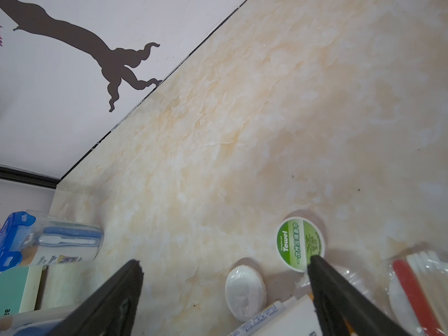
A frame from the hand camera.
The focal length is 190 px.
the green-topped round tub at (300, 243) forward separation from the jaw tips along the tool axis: 7.3 cm.
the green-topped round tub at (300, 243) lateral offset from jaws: 7.5 cm to the right.
